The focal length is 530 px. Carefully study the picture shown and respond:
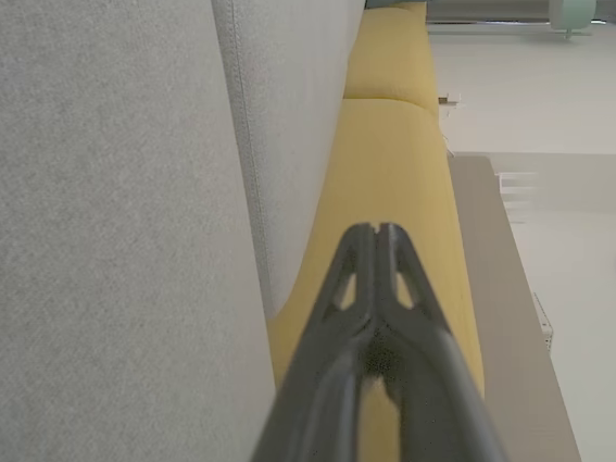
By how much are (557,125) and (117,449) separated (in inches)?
92.18

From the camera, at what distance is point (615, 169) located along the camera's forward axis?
2.013 m

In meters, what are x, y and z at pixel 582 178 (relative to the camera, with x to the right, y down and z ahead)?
(1.130, -0.212, 2.059)

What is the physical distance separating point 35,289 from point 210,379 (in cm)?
18.8

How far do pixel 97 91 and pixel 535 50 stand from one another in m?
3.318

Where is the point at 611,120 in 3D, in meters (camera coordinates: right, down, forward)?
(1.374, -0.501, 2.234)

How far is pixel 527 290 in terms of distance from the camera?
134.9cm

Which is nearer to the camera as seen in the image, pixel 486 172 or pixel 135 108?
pixel 135 108

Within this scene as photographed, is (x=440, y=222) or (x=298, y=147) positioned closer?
(x=298, y=147)

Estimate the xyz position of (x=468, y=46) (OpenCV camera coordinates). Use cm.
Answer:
(99.1, -114.4, 312.6)

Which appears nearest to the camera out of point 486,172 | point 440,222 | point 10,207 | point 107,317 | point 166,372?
point 10,207

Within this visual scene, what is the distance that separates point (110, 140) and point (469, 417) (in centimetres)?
22.1

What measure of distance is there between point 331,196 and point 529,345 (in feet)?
1.894

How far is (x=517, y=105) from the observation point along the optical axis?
7.858ft

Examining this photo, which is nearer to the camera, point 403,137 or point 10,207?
point 10,207

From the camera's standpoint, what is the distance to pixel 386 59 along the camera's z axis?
1.986m

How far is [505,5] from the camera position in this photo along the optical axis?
344.2cm

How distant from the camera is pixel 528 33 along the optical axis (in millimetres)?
3332

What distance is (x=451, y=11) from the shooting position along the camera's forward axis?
11.552 feet

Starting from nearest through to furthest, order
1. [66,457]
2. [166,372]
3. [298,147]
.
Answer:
1. [66,457]
2. [166,372]
3. [298,147]

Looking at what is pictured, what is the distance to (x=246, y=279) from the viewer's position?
0.468 metres

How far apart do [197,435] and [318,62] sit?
74.2cm

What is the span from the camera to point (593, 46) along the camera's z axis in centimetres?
310.6
